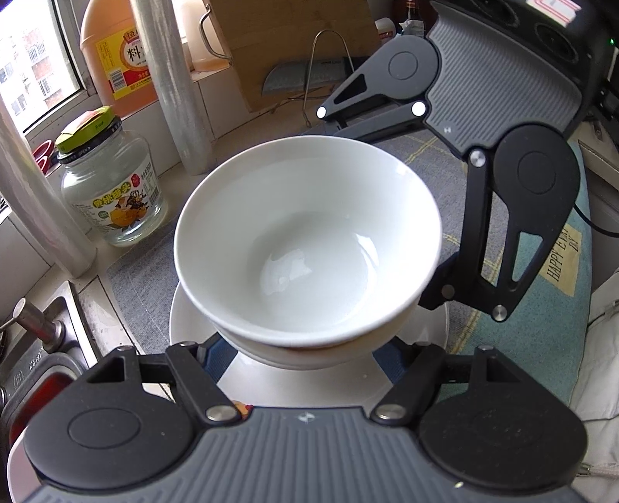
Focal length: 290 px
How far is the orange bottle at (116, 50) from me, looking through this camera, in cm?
22.9 cm
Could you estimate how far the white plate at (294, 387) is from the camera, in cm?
18.6 cm
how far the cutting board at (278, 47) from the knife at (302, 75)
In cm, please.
5.9 cm
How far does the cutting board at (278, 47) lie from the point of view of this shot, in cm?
33.0 cm
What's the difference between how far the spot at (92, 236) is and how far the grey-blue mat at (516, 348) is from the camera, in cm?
13.5 cm
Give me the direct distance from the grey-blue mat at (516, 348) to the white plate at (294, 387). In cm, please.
17.7 cm
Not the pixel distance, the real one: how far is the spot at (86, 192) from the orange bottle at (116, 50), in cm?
19.9 cm
